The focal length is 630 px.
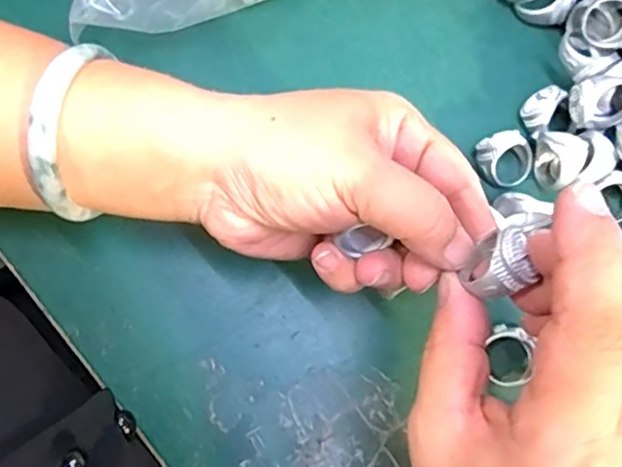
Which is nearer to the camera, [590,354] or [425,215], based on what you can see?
[590,354]

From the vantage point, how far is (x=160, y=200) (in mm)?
229

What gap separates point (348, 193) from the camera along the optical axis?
0.204 m

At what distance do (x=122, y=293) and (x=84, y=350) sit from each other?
0.030 metres

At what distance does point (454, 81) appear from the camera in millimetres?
316

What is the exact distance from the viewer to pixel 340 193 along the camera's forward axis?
20.4cm

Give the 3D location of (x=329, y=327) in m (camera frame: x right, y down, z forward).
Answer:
(0.008, 0.043, 0.286)

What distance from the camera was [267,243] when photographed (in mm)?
236

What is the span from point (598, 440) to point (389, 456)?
12.5 cm

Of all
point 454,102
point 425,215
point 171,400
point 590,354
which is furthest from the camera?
point 454,102

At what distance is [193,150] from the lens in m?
0.215

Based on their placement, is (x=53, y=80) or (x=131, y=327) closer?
(x=53, y=80)

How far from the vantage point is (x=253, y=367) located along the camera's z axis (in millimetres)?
276

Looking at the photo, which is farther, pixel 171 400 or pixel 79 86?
pixel 171 400

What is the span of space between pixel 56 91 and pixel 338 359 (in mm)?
163

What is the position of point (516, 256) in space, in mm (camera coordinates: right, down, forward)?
(65, 8, 208)

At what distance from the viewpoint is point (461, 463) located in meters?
0.191

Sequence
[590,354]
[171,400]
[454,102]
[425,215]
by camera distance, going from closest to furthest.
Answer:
[590,354] < [425,215] < [171,400] < [454,102]

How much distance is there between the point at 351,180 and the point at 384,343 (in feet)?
0.360

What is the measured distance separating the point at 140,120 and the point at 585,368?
0.158 meters

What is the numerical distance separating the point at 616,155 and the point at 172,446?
0.234 metres

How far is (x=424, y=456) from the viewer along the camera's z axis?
0.203 meters

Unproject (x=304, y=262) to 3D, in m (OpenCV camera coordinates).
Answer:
(-0.004, 0.013, 0.288)
